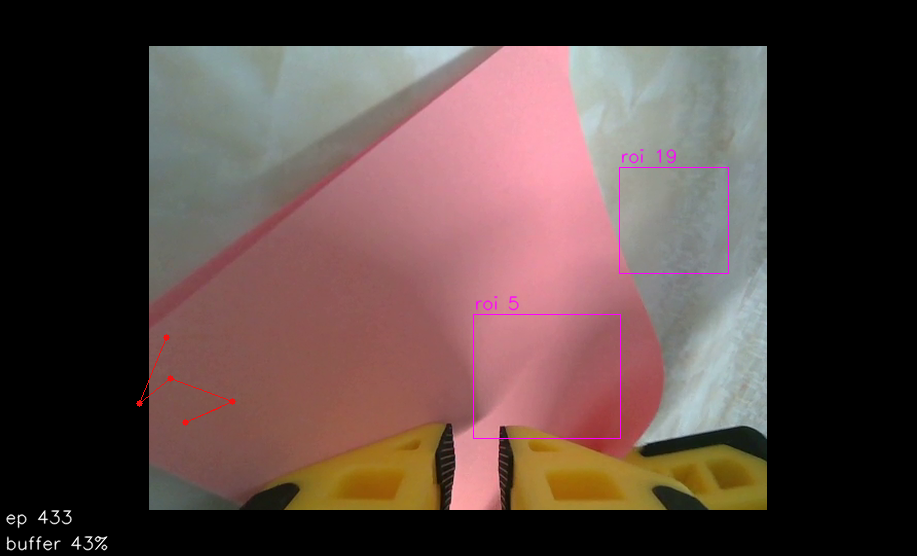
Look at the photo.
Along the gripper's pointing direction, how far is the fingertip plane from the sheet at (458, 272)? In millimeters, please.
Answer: 7 mm along the approach axis.
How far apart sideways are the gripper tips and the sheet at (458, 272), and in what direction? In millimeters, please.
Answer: It comes to 4 mm to the left.
